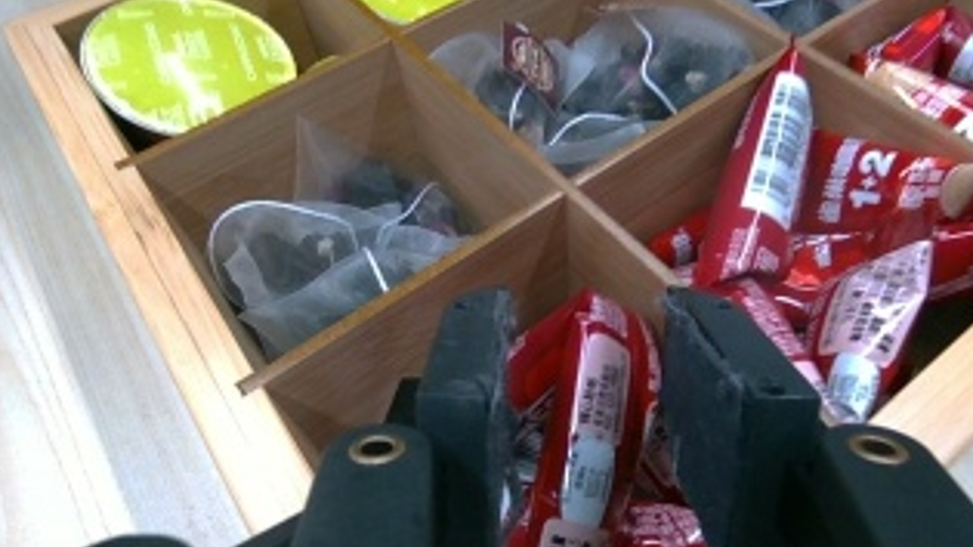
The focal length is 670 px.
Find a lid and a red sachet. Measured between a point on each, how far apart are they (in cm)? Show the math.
Lid: pixel (180, 57), depth ≈ 18.1 cm
Red sachet: pixel (752, 211), depth ≈ 13.4 cm
Gap in the image plane ≈ 14.7 cm
Depth gap = 18.1 − 13.4 = 4.7 cm
Distance = √(gap in the image plane² + depth gap²) = √(14.7² + 4.7²) = 15.4 cm
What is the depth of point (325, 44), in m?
0.209
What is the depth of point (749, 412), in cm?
6.6
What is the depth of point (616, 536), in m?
0.123
